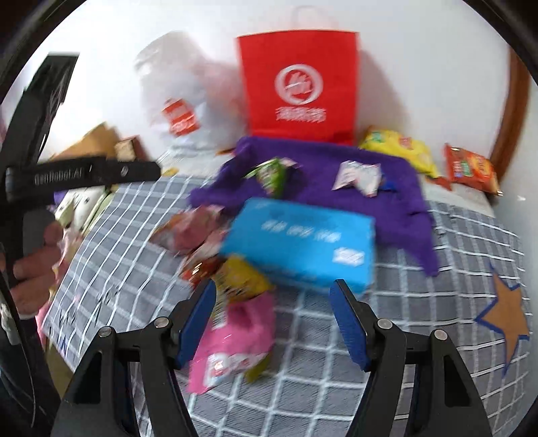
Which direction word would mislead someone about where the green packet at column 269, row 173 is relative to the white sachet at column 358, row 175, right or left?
Right.
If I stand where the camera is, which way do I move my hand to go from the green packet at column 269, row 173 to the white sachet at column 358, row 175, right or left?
Right.
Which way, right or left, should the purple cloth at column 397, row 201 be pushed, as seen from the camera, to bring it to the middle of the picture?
Left.
